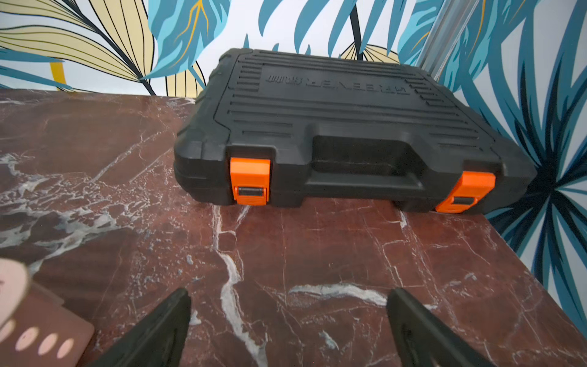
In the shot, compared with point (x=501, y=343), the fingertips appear higher.
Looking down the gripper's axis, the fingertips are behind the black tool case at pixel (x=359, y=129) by 158 mm.
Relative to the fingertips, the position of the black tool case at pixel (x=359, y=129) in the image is higher.
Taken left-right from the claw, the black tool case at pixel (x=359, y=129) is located 74 mm right.
